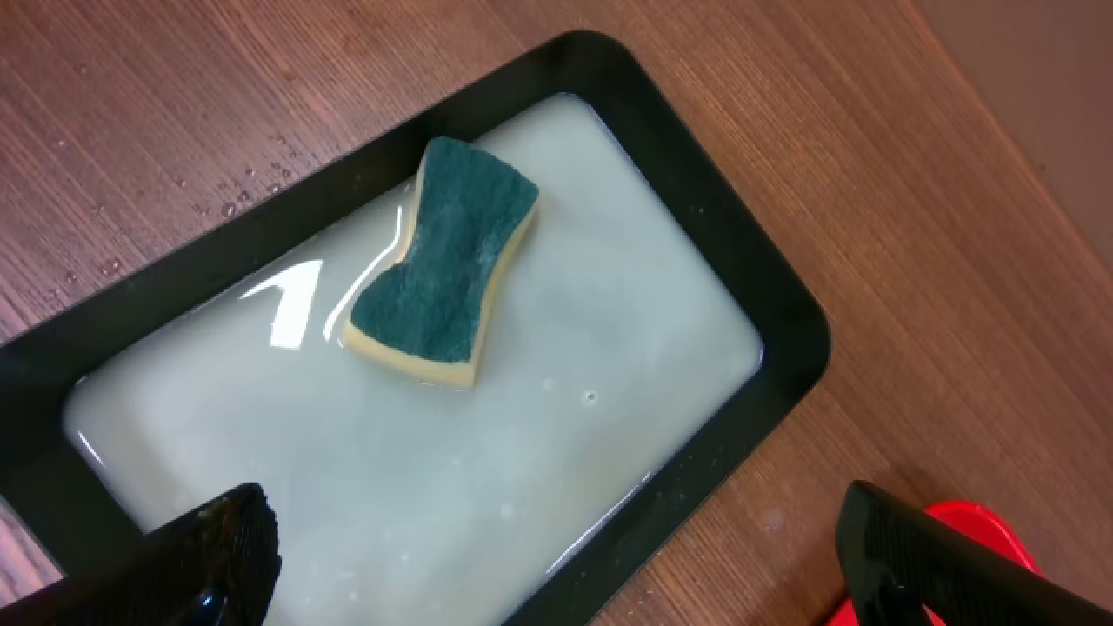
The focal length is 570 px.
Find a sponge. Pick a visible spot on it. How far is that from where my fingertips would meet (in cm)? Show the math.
Where the fingertips would meet: pixel (550, 513), depth ≈ 9.5 cm
Sponge: pixel (414, 327), depth ≈ 21.1 cm
Ahead = object depth - fingertip depth = 21.1 - 9.5 = 11.6 cm
Right of the fingertips ≈ -5.2 cm
Down from the fingertips ≈ -2.9 cm
Straight-line distance = sqrt(ahead^2 + right^2 + down^2) = sqrt(11.6^2 + (-5.2)^2 + (-2.9)^2) = 13.0 cm
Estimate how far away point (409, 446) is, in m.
0.228
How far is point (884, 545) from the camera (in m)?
0.082
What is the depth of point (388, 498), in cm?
22.2
